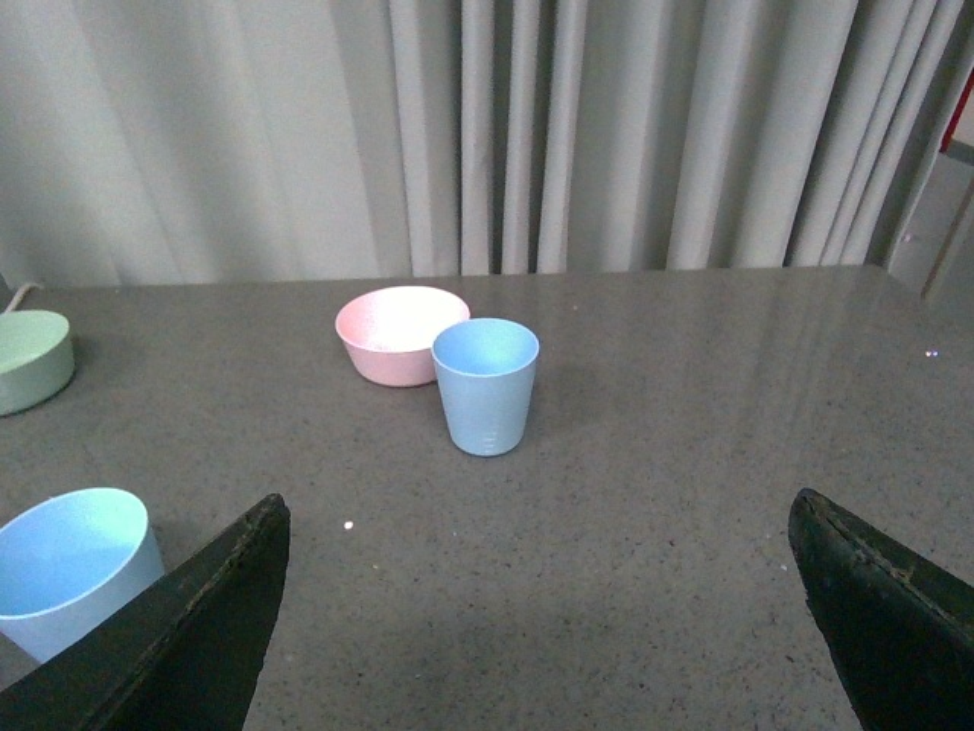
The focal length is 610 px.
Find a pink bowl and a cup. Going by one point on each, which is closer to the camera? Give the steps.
Pink bowl: at (390, 326), depth ≈ 58.4 cm
Cup: at (484, 357), depth ≈ 46.9 cm
Depths: 46.9 < 58.4
Closer to the camera: cup
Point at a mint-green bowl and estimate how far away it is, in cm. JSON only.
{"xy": [35, 335], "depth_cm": 55.2}
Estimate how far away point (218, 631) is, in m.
0.077
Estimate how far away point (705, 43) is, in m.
0.593
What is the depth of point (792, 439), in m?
0.460
